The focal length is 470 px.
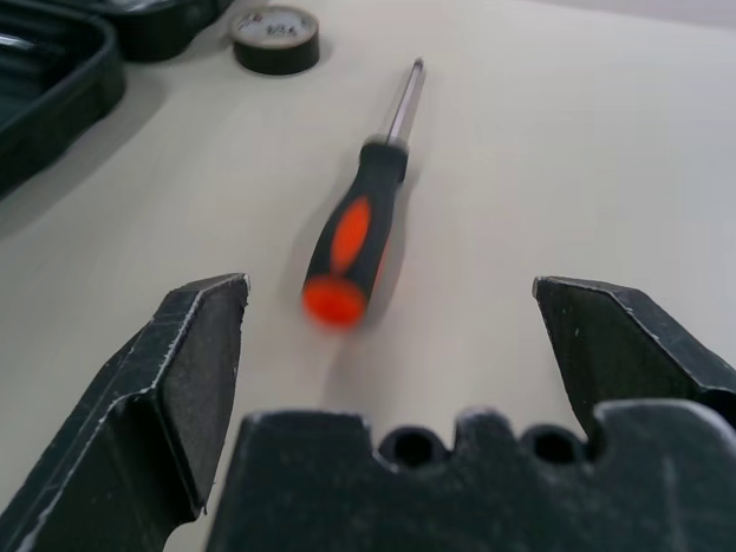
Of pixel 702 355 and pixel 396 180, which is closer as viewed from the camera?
pixel 702 355

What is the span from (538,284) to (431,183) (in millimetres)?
118

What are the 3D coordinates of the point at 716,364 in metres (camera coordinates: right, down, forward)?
(0.046, 0.012, 0.062)

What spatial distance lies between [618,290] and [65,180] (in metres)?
0.21

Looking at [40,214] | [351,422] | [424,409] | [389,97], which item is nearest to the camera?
[351,422]

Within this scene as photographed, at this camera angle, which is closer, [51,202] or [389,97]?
[51,202]

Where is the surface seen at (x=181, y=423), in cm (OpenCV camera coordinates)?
(-2.5, 2.0, 6.3)

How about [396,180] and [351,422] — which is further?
[396,180]

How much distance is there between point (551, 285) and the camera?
96mm

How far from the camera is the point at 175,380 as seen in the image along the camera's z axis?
0.203 ft

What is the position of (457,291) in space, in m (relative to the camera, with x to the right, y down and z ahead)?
(0.034, 0.006, 0.175)

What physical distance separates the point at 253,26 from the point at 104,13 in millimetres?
77

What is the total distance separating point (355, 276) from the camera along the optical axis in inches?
6.44

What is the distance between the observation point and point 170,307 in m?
0.07

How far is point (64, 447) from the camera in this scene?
52 millimetres

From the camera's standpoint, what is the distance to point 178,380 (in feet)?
0.21

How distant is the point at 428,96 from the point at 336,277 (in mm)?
140

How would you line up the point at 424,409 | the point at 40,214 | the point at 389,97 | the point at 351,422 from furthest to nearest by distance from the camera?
the point at 389,97 > the point at 40,214 > the point at 424,409 > the point at 351,422

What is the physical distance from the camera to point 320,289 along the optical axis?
162 millimetres

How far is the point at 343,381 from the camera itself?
151mm

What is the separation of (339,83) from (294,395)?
183 millimetres

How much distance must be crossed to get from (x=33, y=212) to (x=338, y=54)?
0.18 metres

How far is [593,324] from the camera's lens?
0.264 ft
